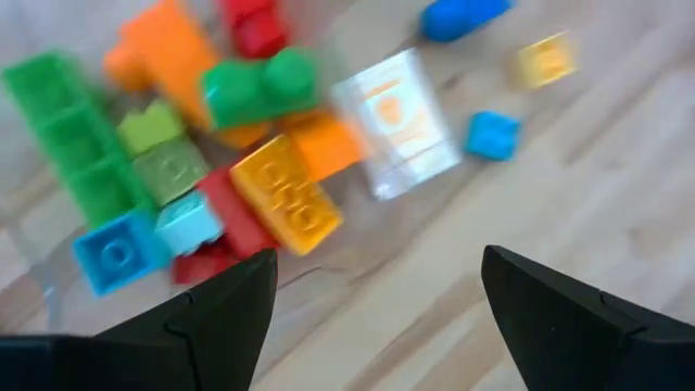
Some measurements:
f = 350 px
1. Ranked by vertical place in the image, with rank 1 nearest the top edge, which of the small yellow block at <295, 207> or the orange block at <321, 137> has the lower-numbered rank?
the orange block
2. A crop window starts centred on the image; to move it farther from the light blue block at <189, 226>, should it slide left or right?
right
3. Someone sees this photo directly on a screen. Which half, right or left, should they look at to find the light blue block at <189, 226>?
left
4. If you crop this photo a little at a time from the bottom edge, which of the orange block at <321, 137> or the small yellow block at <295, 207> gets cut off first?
the small yellow block
